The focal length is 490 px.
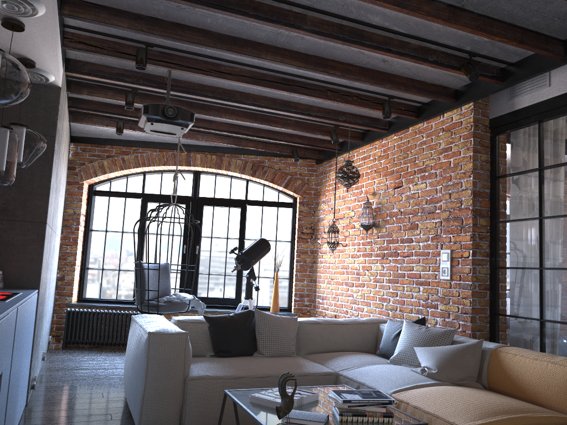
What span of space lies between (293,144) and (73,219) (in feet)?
10.1

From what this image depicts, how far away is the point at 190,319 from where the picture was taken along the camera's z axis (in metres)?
3.96

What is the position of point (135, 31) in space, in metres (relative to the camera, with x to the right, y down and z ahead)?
(-0.99, -1.23, 3.27)

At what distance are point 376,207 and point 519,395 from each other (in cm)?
268

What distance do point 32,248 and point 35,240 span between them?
0.06 meters

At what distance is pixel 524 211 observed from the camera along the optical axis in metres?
3.80

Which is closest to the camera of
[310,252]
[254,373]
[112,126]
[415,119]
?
[254,373]

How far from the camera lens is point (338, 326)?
4.41 m

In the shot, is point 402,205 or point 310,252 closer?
point 402,205

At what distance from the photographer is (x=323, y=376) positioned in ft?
11.6

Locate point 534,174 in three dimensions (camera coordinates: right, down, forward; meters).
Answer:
(1.92, -0.32, 3.75)

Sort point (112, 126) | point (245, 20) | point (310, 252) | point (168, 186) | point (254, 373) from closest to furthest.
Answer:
point (245, 20) → point (254, 373) → point (112, 126) → point (310, 252) → point (168, 186)

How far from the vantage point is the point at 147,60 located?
370 centimetres

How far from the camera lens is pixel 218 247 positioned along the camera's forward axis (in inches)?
1740

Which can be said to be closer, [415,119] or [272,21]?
[272,21]

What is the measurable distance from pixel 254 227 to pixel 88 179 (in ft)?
125

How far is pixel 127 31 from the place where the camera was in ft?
11.6

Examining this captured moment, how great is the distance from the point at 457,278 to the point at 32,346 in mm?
3381

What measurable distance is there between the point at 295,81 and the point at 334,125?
1296 millimetres

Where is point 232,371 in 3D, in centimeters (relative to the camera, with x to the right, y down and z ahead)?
(-35, 106, 336)

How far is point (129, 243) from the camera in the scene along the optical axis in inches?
1680

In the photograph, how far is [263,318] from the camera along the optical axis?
392 centimetres
